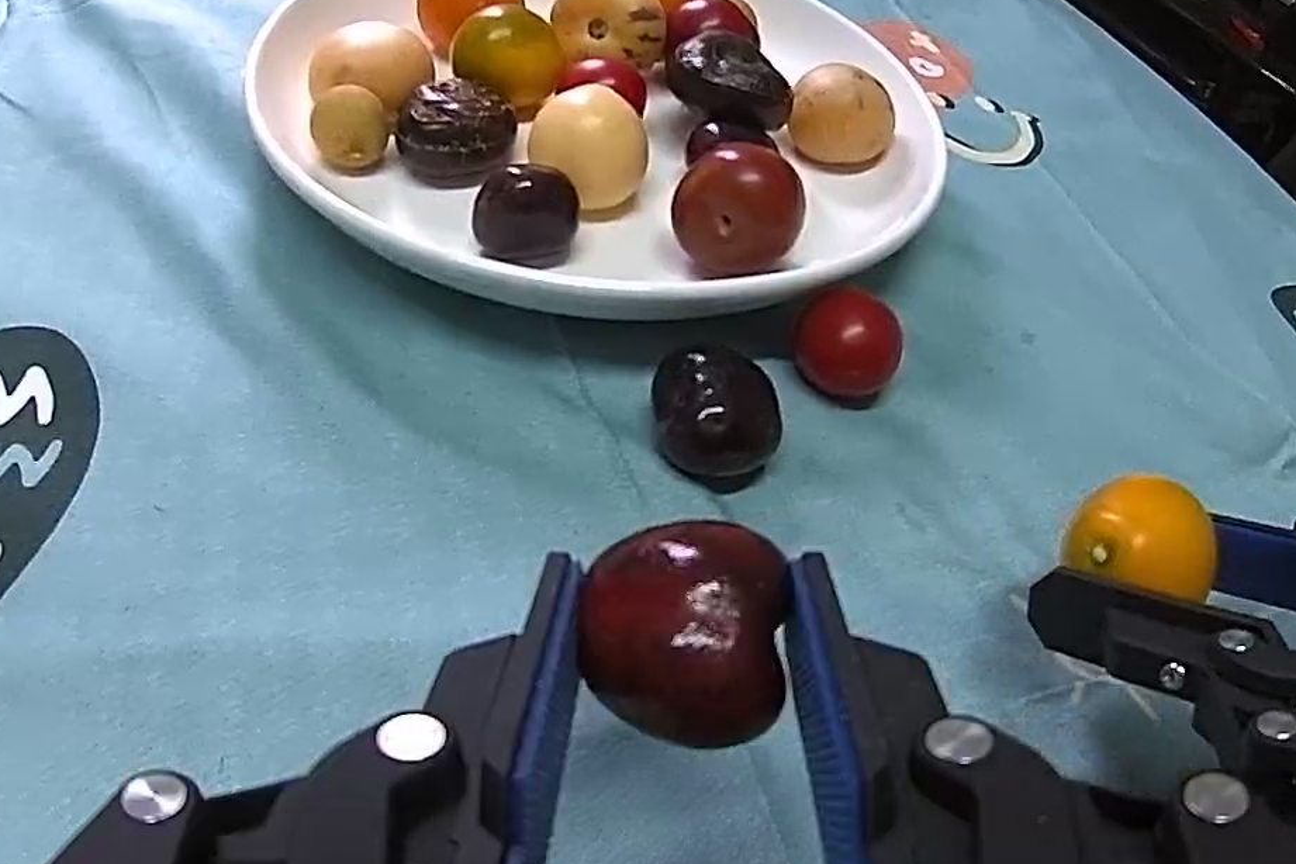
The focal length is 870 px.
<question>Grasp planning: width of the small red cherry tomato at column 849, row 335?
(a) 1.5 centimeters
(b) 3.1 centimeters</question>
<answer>(b) 3.1 centimeters</answer>
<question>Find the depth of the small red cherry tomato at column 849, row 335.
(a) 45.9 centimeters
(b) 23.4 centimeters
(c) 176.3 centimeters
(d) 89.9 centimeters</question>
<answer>(b) 23.4 centimeters</answer>
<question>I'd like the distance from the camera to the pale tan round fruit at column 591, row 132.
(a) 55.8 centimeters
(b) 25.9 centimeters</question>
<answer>(b) 25.9 centimeters</answer>
